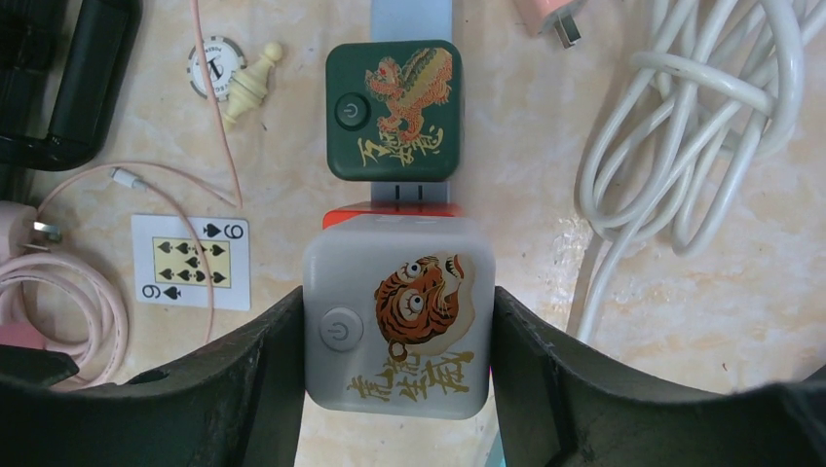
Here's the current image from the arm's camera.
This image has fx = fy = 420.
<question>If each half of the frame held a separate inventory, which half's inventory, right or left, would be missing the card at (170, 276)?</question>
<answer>Right</answer>
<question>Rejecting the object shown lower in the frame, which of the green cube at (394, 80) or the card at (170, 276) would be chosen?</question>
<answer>The green cube</answer>
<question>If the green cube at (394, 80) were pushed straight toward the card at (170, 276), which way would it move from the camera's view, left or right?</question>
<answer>Left</answer>
